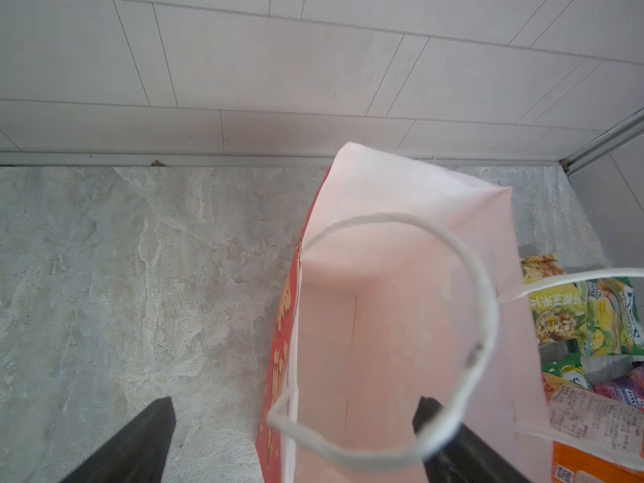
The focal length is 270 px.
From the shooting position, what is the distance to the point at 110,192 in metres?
0.372

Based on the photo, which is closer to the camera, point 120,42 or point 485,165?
point 120,42

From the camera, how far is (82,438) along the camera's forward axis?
10.59 inches

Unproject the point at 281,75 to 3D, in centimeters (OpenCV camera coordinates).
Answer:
(-5.7, -21.2, 37.0)

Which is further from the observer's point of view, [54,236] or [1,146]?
[1,146]

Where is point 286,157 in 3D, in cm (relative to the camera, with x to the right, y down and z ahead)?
(-6.5, -13.9, 47.8)

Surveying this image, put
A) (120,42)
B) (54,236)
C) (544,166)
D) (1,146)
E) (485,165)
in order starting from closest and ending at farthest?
(120,42)
(54,236)
(1,146)
(485,165)
(544,166)

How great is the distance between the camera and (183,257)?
1.205ft

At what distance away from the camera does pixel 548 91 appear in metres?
0.492

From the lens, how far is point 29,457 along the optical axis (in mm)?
251

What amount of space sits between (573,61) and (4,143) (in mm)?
852

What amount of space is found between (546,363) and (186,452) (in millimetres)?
541

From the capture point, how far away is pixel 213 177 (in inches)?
16.66

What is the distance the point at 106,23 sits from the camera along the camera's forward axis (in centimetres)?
27.9

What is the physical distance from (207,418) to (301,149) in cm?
41.3

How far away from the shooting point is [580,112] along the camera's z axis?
55.5 cm

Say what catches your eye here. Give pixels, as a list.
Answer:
- paper bag (403, 334)

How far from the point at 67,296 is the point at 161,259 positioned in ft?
0.381
